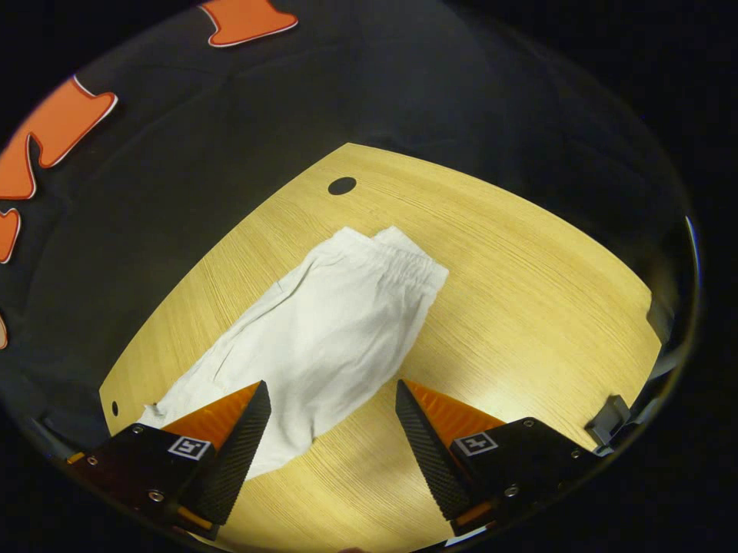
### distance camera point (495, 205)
approx. 32.5 centimetres

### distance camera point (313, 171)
approx. 50.3 centimetres

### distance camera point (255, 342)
approx. 28.2 centimetres

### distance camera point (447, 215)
approx. 33.6 centimetres

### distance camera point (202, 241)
approx. 42.9 centimetres

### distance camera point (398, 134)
approx. 56.5 centimetres

